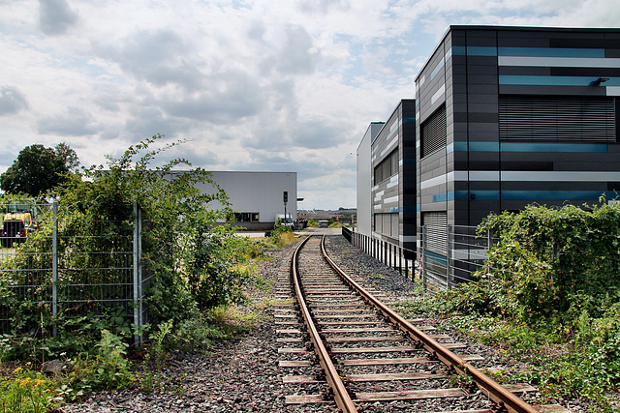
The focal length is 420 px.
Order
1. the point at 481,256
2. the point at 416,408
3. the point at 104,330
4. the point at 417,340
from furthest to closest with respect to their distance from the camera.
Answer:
the point at 481,256
the point at 417,340
the point at 104,330
the point at 416,408

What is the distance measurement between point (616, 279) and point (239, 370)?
5.87 m

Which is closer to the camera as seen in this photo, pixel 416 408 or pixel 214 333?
pixel 416 408

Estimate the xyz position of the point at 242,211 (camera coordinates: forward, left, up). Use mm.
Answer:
(65625, 10539, -758)

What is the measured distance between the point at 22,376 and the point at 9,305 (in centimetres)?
137

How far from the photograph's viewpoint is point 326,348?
6.25m

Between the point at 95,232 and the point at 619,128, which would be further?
the point at 619,128

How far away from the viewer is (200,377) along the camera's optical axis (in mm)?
5207

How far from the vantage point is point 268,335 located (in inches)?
282

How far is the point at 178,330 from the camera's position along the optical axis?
6.36 m

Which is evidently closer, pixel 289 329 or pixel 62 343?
pixel 62 343

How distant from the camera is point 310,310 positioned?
894cm

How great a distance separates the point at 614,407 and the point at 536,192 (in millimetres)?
9722

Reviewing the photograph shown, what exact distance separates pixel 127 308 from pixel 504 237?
21.0 feet

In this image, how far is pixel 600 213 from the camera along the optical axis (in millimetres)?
6602

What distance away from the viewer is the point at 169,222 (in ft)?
21.9

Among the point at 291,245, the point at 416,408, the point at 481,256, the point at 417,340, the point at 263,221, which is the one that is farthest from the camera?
the point at 263,221

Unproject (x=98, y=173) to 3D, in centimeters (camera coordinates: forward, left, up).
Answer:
(604, 305, 47)

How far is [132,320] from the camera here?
604cm

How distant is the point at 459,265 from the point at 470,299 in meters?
4.78

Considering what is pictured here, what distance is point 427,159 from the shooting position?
16094mm

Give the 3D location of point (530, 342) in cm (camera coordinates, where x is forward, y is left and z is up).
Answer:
(599, -315, -195)

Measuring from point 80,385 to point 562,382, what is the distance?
548 centimetres
